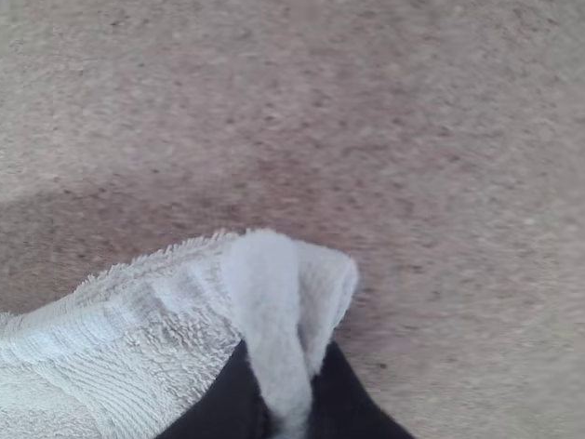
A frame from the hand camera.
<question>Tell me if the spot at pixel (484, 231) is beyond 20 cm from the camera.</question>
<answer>No</answer>
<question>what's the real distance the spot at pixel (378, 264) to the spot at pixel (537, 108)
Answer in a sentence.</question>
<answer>The segment joining the spot at pixel (378, 264) and the spot at pixel (537, 108) has a length of 4.3 cm.</answer>
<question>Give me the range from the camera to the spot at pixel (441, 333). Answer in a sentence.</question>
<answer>Seen from the camera, the spot at pixel (441, 333) lies at a depth of 9.9 cm.</answer>
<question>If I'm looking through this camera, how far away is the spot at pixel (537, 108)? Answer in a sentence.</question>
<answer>The camera sees the spot at pixel (537, 108) at a depth of 8.1 cm.</answer>
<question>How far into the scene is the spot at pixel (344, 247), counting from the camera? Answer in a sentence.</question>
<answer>The camera is separated from the spot at pixel (344, 247) by 9.6 cm.</answer>
